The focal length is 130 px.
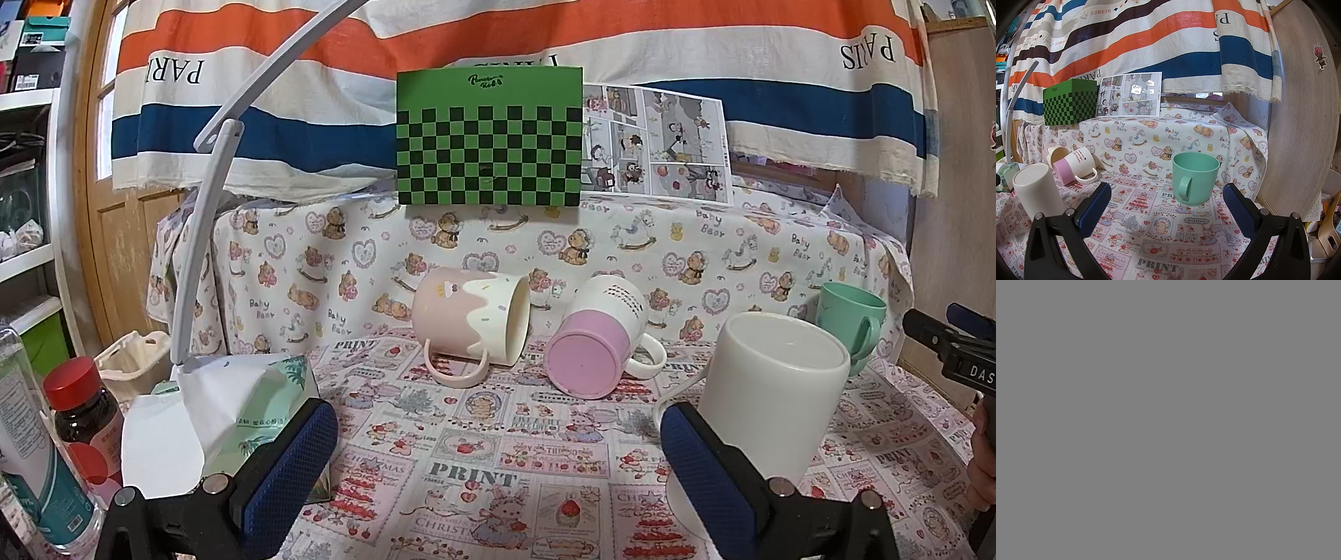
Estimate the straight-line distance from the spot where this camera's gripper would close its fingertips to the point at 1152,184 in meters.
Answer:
0.198

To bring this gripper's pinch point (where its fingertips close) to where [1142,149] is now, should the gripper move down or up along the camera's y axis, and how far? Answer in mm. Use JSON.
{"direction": "up", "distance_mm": 27}

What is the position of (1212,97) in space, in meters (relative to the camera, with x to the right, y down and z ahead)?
(0.155, -0.167, 0.423)

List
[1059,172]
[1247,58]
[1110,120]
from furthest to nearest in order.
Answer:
[1110,120], [1059,172], [1247,58]

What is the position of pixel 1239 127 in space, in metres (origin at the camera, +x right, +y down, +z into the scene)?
(0.177, -0.045, 0.292)

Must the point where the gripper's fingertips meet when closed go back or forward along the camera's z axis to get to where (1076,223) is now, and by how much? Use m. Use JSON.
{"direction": "back", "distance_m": 0.079}

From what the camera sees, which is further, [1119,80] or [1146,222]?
[1119,80]

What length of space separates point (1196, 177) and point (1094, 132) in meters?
0.290

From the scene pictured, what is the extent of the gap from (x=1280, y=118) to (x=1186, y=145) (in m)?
0.242

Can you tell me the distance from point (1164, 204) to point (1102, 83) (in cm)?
43.8

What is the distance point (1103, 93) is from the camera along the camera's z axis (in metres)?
0.400

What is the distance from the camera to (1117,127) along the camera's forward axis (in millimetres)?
315

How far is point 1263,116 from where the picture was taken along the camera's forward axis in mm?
287

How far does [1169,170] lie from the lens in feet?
1.111

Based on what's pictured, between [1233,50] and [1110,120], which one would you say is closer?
[1233,50]

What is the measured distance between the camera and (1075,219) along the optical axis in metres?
0.052

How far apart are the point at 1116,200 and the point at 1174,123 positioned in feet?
0.699

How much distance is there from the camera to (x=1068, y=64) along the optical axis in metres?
0.308

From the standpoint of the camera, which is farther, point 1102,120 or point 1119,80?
point 1119,80

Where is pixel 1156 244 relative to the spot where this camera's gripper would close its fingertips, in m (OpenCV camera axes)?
(-0.017, 0.110, 0.027)

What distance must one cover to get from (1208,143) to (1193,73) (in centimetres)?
18.1

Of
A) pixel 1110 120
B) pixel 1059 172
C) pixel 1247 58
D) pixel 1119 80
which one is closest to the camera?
pixel 1247 58

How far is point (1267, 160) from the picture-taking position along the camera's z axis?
252 mm

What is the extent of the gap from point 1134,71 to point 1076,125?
0.866ft

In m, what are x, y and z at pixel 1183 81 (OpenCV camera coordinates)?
(0.042, -0.171, 0.323)

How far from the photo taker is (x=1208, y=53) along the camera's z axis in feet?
0.848

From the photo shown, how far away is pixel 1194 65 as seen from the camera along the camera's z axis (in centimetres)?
28.2
